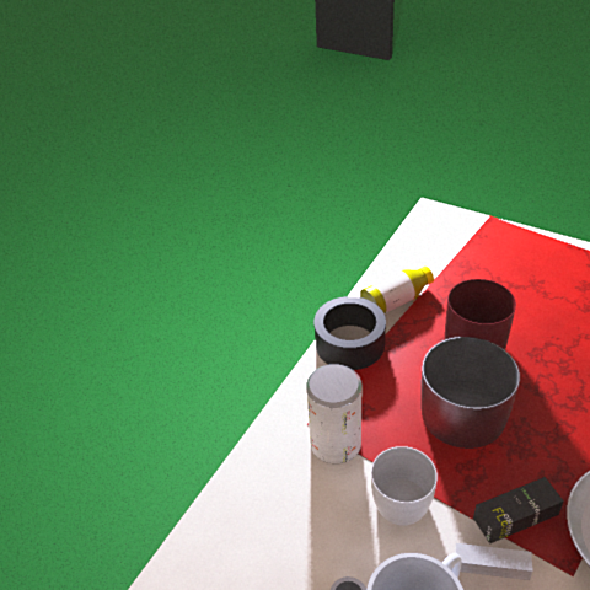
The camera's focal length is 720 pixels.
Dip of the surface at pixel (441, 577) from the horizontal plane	89 degrees
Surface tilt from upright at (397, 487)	90 degrees
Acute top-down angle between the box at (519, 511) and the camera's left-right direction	22 degrees
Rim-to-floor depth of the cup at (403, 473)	57 mm
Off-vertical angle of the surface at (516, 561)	90 degrees
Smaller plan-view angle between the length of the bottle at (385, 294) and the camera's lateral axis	32 degrees
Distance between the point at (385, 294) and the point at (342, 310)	69 mm
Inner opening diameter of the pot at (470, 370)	115 mm
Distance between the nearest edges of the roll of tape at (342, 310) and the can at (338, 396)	94 mm
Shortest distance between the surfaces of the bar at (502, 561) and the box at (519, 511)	14 mm
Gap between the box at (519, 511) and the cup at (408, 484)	47 mm
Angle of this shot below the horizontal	43 degrees
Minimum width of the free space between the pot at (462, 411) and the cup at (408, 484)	64 mm
